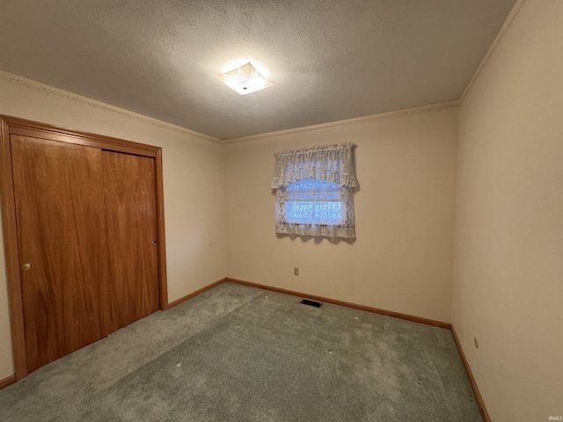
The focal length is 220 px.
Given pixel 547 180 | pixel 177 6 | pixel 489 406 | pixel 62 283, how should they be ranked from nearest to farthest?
1. pixel 547 180
2. pixel 177 6
3. pixel 489 406
4. pixel 62 283

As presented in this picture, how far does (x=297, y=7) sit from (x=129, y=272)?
9.72ft

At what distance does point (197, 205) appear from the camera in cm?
340

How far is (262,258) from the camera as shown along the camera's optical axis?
11.8 feet

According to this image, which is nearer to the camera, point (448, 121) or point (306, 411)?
point (306, 411)

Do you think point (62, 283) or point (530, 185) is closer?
point (530, 185)

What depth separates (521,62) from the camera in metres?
1.11

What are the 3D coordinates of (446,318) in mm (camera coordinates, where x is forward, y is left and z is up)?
(2465, -1841, -1203)

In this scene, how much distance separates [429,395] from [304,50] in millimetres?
2619

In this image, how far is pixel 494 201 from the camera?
1386 mm

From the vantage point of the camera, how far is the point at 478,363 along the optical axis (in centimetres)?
161

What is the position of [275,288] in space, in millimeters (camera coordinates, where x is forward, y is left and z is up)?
(3490, 90, -1230)

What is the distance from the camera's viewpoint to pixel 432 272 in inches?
98.3

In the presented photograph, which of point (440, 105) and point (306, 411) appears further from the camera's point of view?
point (440, 105)

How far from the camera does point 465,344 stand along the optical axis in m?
1.91

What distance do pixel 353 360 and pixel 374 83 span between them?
97.1 inches

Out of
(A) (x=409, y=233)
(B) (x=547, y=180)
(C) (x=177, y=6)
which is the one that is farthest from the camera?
(A) (x=409, y=233)

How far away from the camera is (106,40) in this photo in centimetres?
139

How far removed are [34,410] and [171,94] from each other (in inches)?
104

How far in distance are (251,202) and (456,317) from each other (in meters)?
2.95

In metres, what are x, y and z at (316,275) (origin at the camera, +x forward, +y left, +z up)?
(3.18, -0.50, -0.93)

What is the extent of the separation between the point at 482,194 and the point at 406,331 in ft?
5.38

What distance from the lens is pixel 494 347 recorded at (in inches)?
52.5
